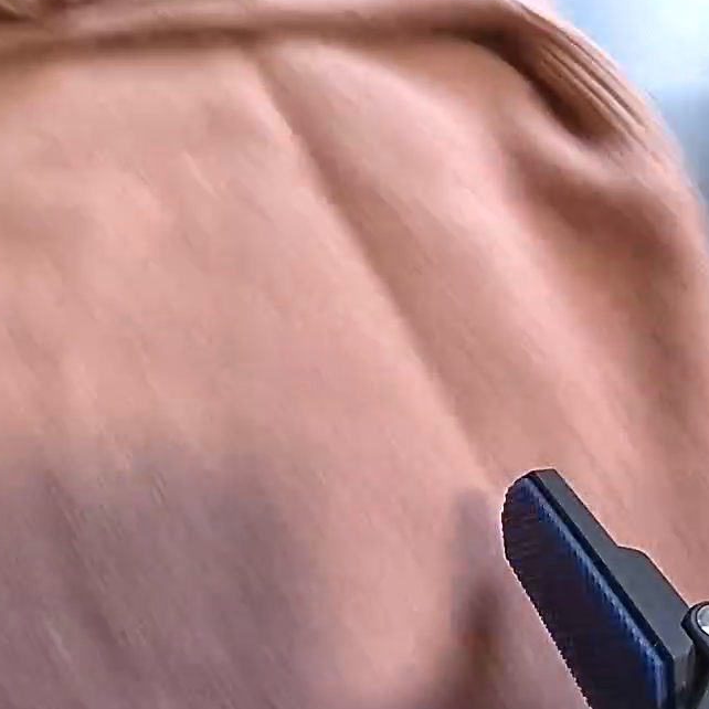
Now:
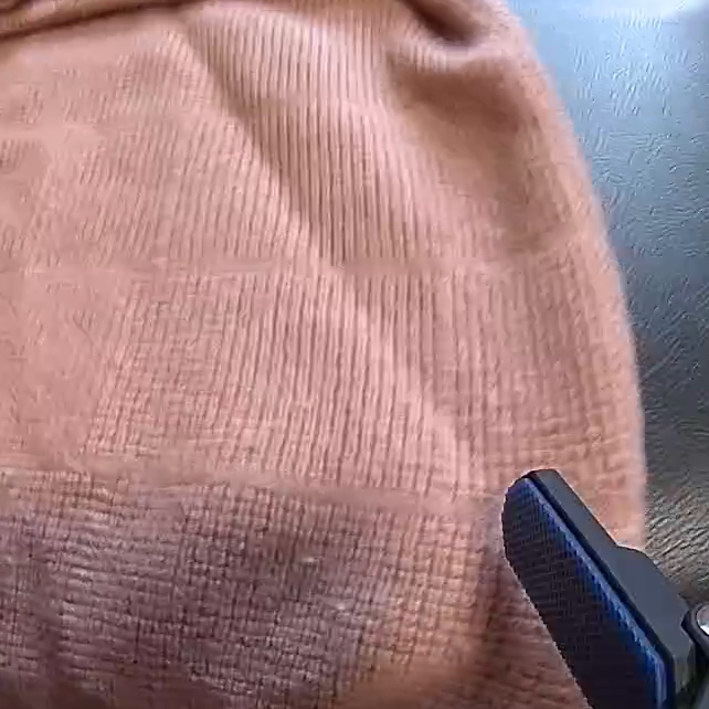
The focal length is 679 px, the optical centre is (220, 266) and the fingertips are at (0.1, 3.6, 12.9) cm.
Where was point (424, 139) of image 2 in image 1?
[558, 267]
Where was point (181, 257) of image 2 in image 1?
[266, 385]
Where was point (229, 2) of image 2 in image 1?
[315, 45]
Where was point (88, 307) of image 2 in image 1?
[145, 430]
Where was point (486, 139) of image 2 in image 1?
[630, 277]
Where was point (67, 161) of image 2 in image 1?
[123, 234]
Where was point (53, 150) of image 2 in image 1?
[104, 216]
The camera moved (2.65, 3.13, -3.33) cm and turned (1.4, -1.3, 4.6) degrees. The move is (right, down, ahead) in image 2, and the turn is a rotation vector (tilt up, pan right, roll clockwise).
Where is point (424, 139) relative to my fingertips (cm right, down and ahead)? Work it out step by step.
Same point in image 1: (558, 267)
Lens distortion: too large to triangulate
Estimated depth ≈ 18.6 cm
Right of the camera ≈ 5.9 cm
Down from the camera ≈ -3.6 cm
From the fingertips = (right, down, depth) − fingertips = (5.9, -3.6, 18.6) − (0.1, 3.6, 12.9) = (5.8, -7.2, 5.7) cm
Would closing now pinch that exact spot? no
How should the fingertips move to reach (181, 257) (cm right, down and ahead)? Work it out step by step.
Same point in image 1: (266, 385)
Lens distortion: small
With the camera's turn undone = (266, 385) rotated by (-1.4, 1.3, -4.6) degrees = (292, 398)
Parallax in y = 398 − 257 = 141 px
Pixels from centre = 398 − 266 = 132 px
Depth = (focal length × move down − pixels from centre × move ahead) ÷ parallax = (679 × 3.13 − 132 × (-3.33)) ÷ 141 = (2125.27 − (-439.56)) ÷ 141 = 2564.83 ÷ 141 = 18.2 cm
Right of the camera = (x − centre x) × depth ÷ focal length = (181 − 220) × 18.2 ÷ 679 = -1.0 cm
Down from the camera = (y − centre y) × depth ÷ focal length = (257 − 266) × 18.2 ÷ 679 = -0.2 cm
From the fingertips = (right, down, depth) − fingertips = (-1.0, -0.2, 18.2) − (0.1, 3.6, 12.9) = (-1.1, -3.8, 5.3) cm
Would closing now pinch that exact spot? no
